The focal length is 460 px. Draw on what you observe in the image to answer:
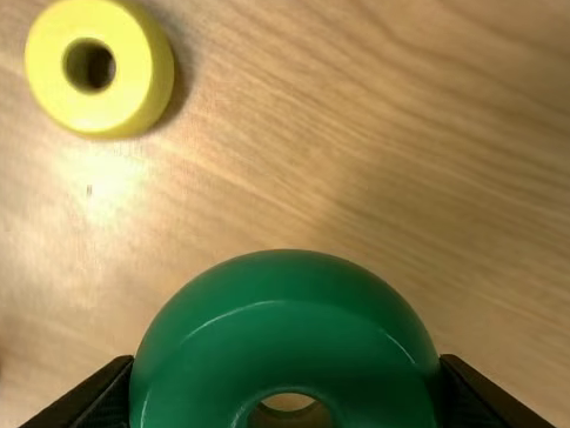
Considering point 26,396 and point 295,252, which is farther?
point 26,396

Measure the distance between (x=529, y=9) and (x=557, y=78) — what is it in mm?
26

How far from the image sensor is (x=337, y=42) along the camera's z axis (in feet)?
0.538

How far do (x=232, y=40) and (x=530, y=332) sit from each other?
0.164 meters

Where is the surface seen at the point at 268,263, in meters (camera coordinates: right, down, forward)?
(-0.003, 0.009, 0.082)

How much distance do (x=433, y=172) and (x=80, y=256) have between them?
14.2cm

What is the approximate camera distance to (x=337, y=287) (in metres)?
0.076

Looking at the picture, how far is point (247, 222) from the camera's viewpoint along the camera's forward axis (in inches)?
6.99

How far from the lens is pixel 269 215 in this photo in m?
0.177

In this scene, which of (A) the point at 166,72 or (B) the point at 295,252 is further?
(A) the point at 166,72

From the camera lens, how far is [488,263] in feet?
0.586

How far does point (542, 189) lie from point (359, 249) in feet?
0.240

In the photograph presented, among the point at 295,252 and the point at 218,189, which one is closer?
the point at 295,252

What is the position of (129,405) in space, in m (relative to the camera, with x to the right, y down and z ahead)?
(-0.028, 0.035, 0.082)

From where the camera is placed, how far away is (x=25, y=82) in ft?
0.555

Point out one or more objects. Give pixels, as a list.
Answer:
- dark green ring (286, 342)

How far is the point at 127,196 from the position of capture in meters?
0.177

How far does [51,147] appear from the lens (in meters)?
0.173
